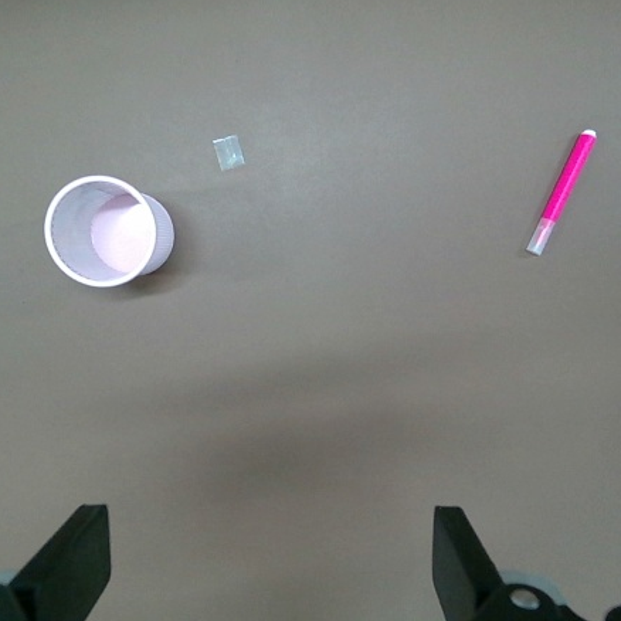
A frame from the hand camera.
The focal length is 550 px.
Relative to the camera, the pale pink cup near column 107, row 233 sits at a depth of 53 centimetres.
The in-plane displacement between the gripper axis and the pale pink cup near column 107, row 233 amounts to 18 centimetres left and 10 centimetres up.
